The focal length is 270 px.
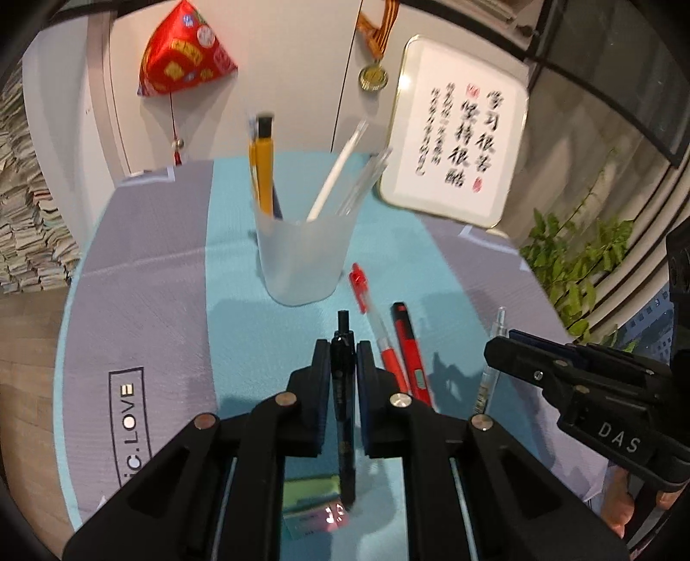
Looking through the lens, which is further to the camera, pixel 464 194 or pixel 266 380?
pixel 464 194

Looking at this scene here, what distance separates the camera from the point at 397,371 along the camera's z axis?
0.19 m

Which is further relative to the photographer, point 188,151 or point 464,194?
point 188,151

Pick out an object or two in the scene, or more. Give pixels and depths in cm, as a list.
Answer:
- black cap (265,127): 11.3 cm
- slim black pen (344,389): 11.4 cm
- leafy green plant (574,263): 49.5 cm
- red cap (358,280): 24.2 cm
- white pen (337,175): 18.2 cm

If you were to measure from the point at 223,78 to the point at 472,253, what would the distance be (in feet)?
1.82

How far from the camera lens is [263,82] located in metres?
0.41

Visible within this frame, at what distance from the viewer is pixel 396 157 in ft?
0.97

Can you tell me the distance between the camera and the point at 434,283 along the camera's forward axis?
26.5 centimetres

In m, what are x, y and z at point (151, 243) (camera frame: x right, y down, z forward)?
(-0.211, -0.042, 0.227)

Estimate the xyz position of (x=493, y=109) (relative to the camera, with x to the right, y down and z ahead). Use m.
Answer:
(0.199, -0.233, 0.260)

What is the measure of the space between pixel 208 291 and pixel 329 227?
0.13 meters

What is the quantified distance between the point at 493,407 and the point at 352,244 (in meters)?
0.21

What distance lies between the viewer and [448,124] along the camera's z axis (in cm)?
27.5

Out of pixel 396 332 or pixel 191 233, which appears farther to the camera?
pixel 191 233

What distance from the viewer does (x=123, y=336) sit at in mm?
165

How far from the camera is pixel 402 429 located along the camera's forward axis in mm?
70

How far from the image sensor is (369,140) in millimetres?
593

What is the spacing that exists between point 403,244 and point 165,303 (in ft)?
0.82
